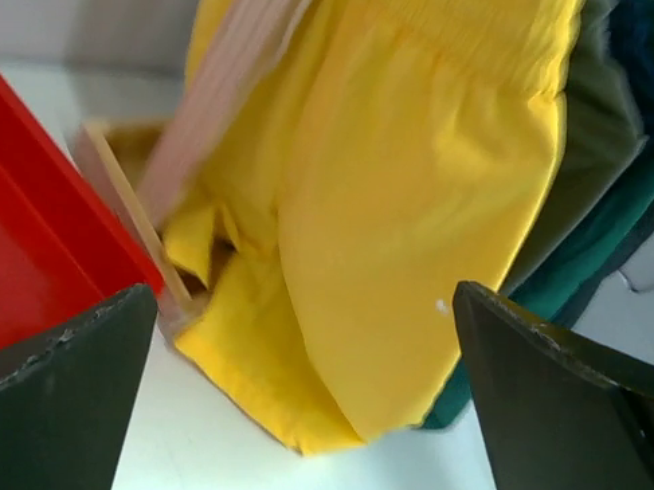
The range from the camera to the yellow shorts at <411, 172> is 32.1 centimeters.
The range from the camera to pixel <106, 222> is 44.6 centimeters.
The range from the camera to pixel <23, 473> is 8.1 centimeters.
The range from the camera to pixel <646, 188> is 36.9 centimeters.
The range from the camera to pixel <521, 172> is 27.2 centimeters.
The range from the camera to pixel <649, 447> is 6.7 centimeters.
